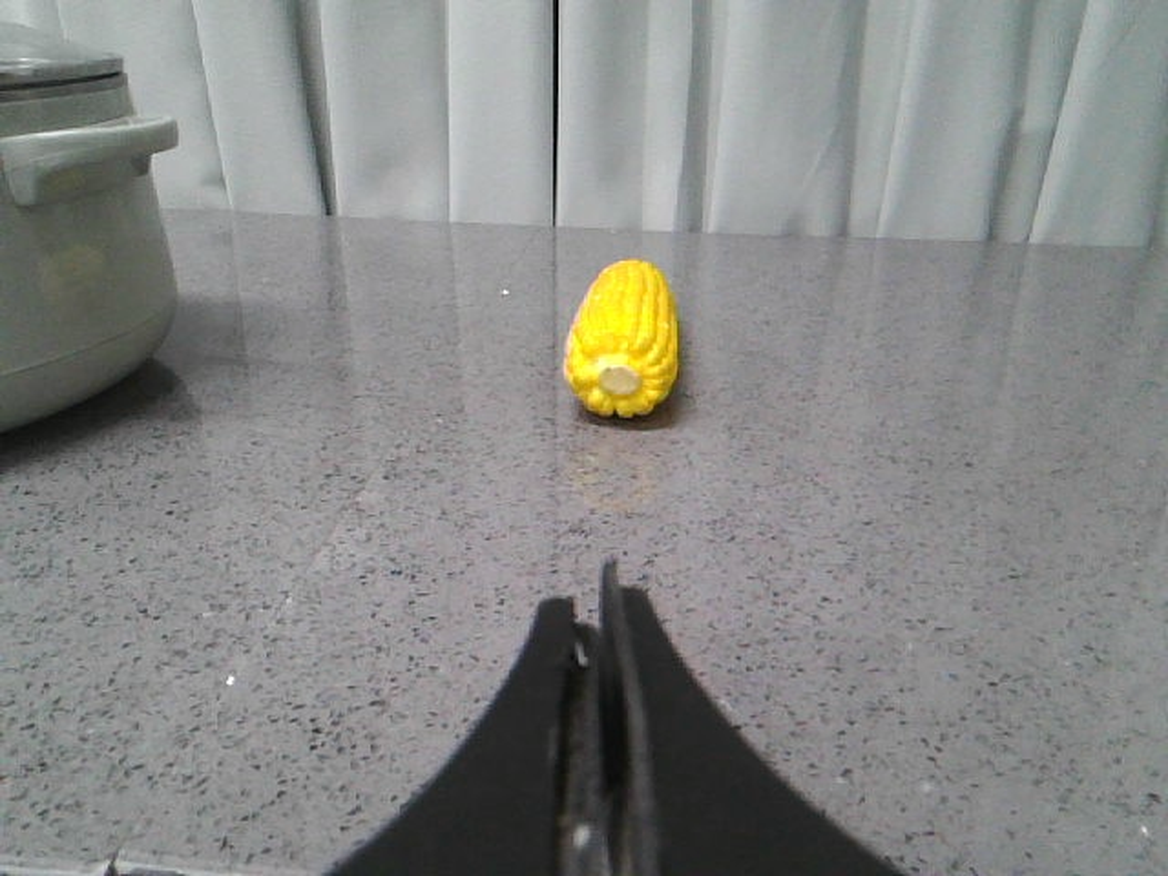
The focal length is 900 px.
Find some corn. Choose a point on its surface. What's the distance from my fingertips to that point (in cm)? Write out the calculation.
Where the fingertips would meet: at (601, 663), depth ~ 11.7 cm
Corn: at (623, 338), depth ~ 38.5 cm
Forward = object depth - fingertip depth = 38.5 - 11.7 = 26.8 cm
Right of the fingertips ~ 1.6 cm
Down from the fingertips ~ -6.6 cm
Distance = sqrt(forward**2 + right**2 + down**2) = sqrt(26.8**2 + 1.6**2 + (-6.6)**2) = 27.6 cm
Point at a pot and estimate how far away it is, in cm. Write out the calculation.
Pixel: (86, 274)
Edge pixels: (88, 50), (88, 395)
Size in pixels = 395 - 50 = 345 px
Real size ~ 14.0 cm
Distance from the camera = focal length * real size / size in pixels = 900 * 14.0 / 345 = 36.5 cm
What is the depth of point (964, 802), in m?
0.210
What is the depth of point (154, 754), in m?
0.221
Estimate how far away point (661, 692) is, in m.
0.087
